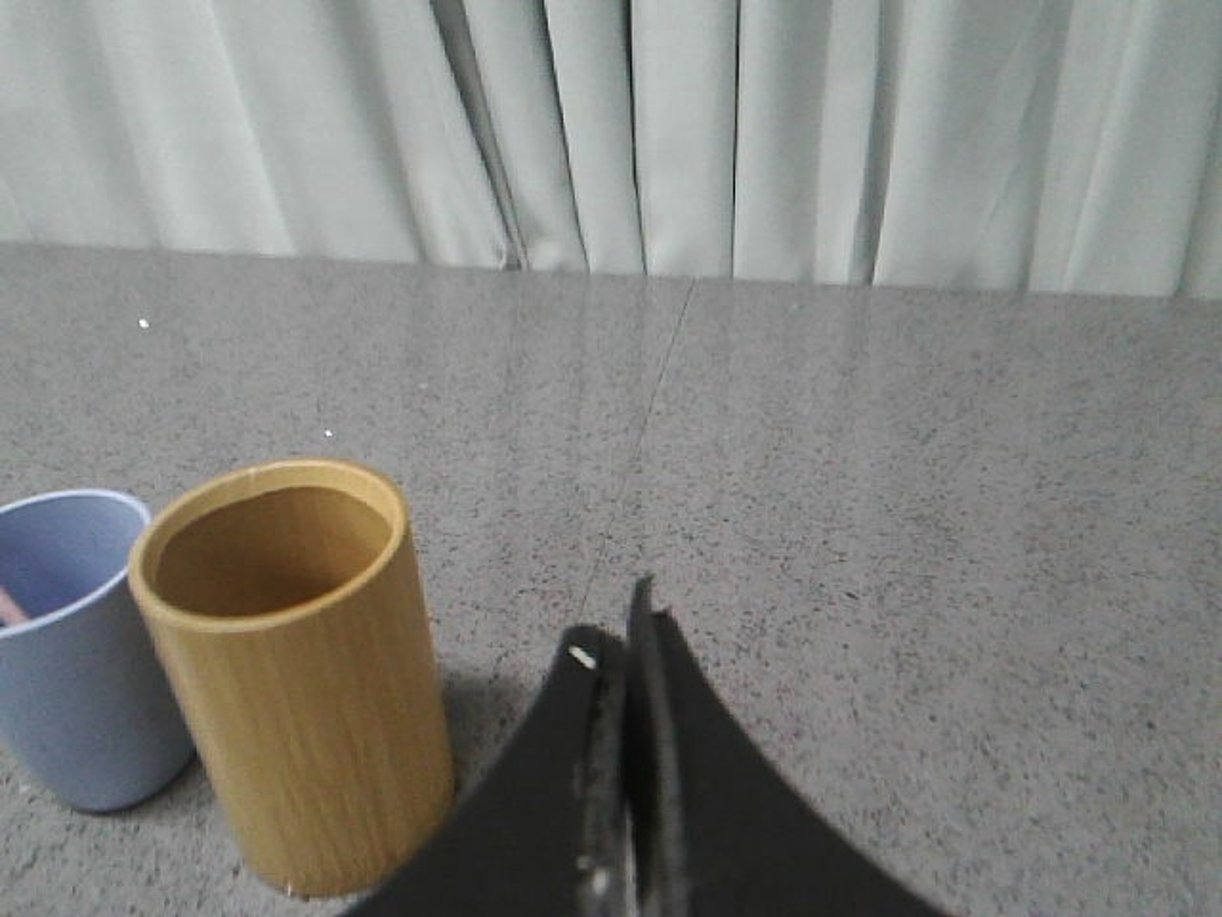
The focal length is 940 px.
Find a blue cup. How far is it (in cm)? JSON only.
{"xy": [90, 717], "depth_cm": 32.2}
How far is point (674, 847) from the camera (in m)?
0.069
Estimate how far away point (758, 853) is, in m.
0.068
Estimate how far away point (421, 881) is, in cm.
6.5
